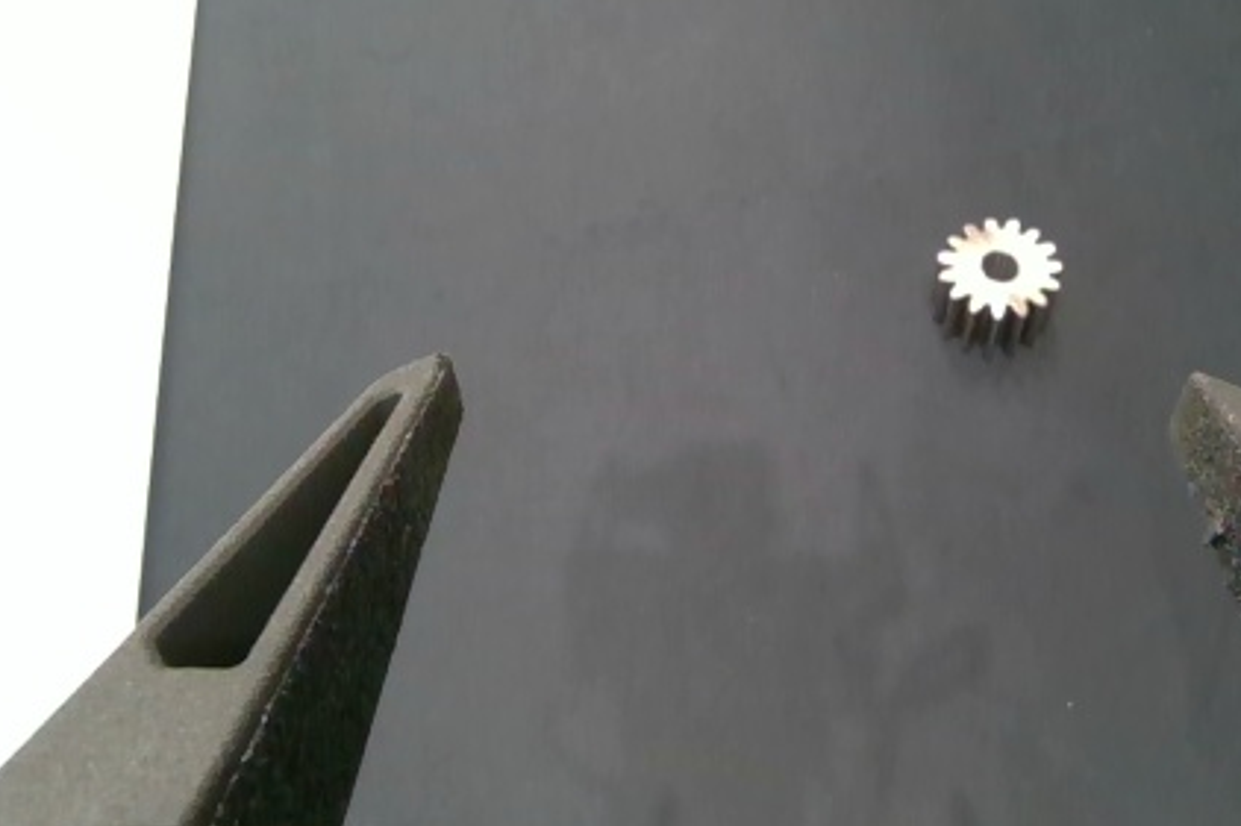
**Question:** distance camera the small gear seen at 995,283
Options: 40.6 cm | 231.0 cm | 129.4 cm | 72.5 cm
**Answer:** 40.6 cm

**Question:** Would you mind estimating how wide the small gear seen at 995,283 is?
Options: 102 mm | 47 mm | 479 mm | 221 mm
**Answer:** 47 mm

